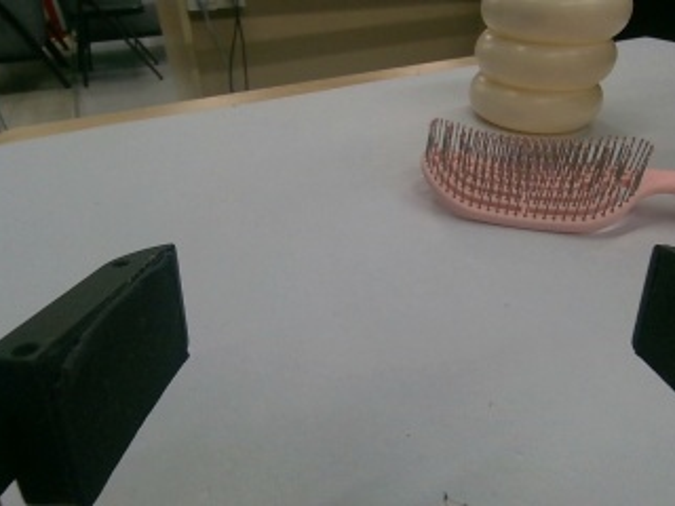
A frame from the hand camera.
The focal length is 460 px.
Prompt: Roughly how far is the cup at (545, 64) from the brush at (534, 180) in the actual scene? Answer in centimeters.
Response: Approximately 10.4 cm.

Prompt: Roughly how far is point (473, 462) from point (593, 401) in the actual scene? Answer in centimeters.
Response: Approximately 5.2 cm.

Prompt: Roughly how far is point (32, 159) from point (355, 230) in the actual scene? Answer in centimeters.
Response: Approximately 24.5 cm.

Prompt: Roughly how far is point (572, 403) from point (598, 117) in the actual scene? Answer in centimeters.
Response: Approximately 31.6 cm.

Prompt: Which has more distance from the camera: the brush at (534, 180) or the cup at (545, 64)?
Response: The cup.

